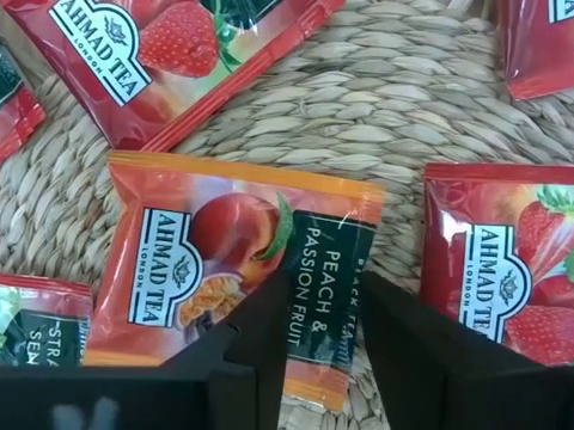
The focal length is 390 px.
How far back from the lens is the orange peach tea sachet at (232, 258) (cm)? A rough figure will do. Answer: It's roughly 11 cm from the lens.
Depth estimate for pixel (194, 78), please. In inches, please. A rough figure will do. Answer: About 4 in.
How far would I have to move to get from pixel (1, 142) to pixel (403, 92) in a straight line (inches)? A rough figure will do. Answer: approx 5 in
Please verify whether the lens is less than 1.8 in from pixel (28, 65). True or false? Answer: false
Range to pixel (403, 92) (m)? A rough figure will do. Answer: It's 0.10 m away.
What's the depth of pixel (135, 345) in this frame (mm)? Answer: I'd estimate 110 mm.
